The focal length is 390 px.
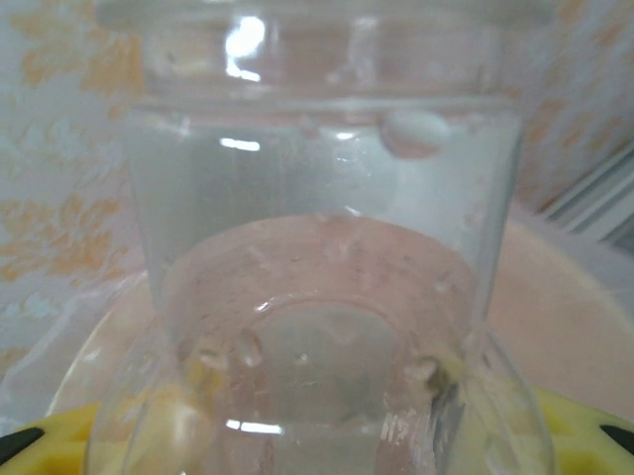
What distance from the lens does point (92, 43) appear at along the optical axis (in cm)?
13.9

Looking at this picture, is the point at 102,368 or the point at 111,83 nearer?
the point at 111,83

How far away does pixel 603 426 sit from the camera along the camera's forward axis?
61mm

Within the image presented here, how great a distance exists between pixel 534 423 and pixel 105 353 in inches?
8.25

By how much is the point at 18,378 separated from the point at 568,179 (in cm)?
60.4

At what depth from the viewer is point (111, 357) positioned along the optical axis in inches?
8.27

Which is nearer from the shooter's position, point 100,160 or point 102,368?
point 100,160

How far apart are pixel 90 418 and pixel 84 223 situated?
5.37 inches

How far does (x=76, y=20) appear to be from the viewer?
5.20 inches

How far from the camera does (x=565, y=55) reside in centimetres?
31.7

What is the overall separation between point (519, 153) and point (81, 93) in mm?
375

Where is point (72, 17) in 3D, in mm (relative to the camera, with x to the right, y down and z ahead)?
(-81, -75, 131)

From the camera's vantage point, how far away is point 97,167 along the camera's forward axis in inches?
6.61

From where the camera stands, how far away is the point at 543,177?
0.462 m

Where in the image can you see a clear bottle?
(317,247)

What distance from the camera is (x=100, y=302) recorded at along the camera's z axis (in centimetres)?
21.1

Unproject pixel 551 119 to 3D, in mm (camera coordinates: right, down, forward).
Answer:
(234, -117, 378)

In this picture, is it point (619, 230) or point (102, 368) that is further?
point (619, 230)
